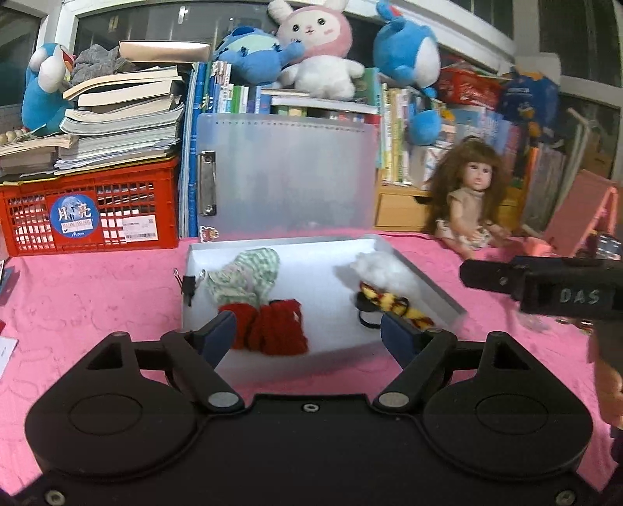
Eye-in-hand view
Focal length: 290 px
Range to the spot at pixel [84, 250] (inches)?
Close to 15.5 in.

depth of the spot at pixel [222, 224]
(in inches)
Roughly 17.7 in from the viewpoint.

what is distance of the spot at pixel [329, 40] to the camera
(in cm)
Maybe 48.4 cm.

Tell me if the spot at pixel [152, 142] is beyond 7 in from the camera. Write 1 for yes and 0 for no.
1

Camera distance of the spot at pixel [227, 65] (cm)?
Around 38.0 cm.

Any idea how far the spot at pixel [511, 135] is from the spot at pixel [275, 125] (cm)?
~67.7 cm

